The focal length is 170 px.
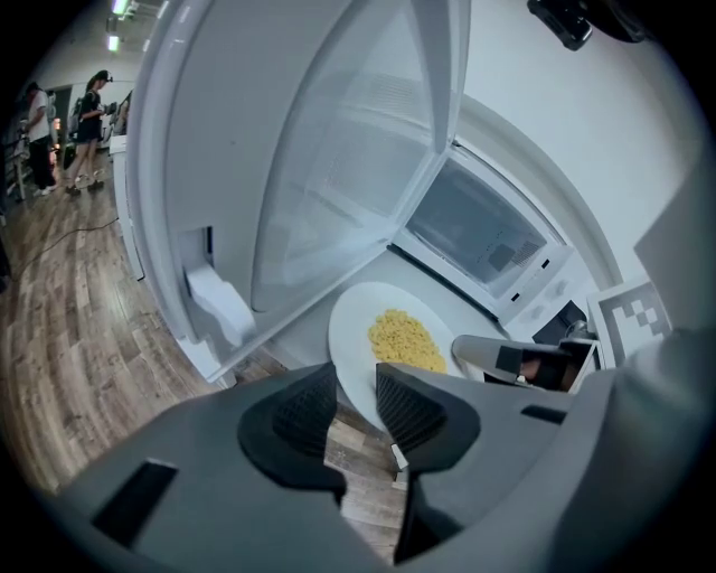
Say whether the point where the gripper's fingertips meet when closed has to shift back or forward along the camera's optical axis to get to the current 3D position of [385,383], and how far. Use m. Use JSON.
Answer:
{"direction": "back", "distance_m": 0.021}

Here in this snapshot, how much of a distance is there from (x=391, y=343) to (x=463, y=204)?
562 millimetres

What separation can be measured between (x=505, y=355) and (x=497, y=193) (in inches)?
11.95

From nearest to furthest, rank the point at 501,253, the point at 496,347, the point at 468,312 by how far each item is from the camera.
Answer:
the point at 496,347
the point at 468,312
the point at 501,253

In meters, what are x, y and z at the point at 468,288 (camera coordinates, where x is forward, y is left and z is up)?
(0.341, -0.249, -0.011)

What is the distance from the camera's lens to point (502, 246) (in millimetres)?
400

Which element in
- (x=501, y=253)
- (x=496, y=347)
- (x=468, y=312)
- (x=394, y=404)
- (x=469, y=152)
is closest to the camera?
(x=394, y=404)

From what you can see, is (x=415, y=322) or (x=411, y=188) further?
(x=411, y=188)

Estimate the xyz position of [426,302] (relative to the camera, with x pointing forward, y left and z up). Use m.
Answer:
(0.268, -0.115, -0.032)

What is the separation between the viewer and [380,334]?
0.444 ft

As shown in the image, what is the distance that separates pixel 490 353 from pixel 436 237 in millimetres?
513

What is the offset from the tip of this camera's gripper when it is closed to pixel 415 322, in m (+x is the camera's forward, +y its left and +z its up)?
(0.043, -0.047, 0.016)

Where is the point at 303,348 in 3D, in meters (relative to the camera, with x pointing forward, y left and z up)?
(0.134, 0.046, -0.055)

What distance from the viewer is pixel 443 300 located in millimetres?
305

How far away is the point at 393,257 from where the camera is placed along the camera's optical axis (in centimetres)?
35.2

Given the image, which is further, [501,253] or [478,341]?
[501,253]

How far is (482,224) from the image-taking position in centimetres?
47.6

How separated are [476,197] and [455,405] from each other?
0.578 metres

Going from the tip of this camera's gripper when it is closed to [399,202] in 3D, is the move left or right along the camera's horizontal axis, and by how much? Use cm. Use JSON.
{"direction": "right", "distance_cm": 5.5}

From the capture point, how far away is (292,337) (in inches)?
5.38

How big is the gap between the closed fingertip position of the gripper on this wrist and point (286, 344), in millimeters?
71

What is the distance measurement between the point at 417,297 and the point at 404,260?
126mm

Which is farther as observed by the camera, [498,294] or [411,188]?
[498,294]

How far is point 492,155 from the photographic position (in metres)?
0.213

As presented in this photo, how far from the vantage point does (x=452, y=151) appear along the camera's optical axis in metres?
0.238

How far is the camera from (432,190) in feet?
1.612

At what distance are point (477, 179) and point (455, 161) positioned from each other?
5.5cm
